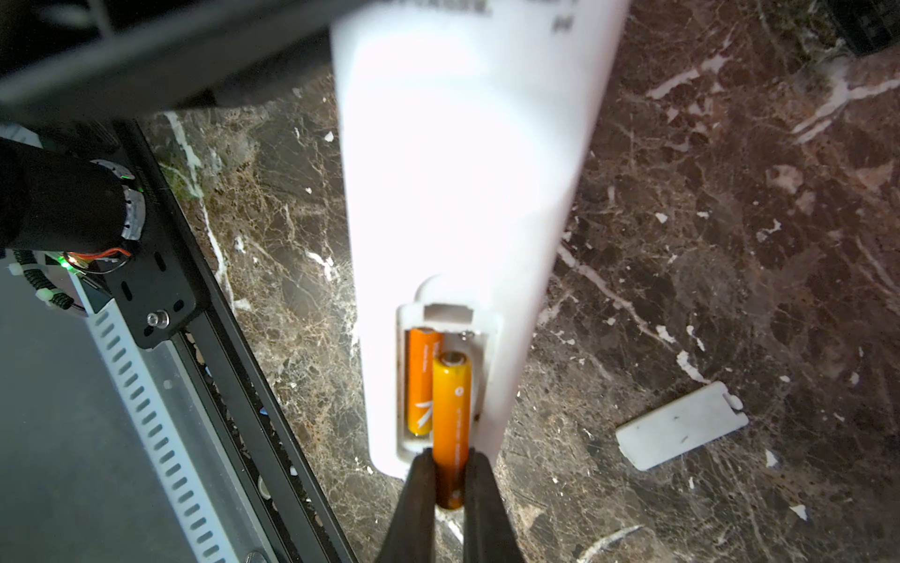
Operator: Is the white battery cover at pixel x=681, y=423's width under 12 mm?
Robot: no
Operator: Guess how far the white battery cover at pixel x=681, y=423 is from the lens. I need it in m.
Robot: 0.170
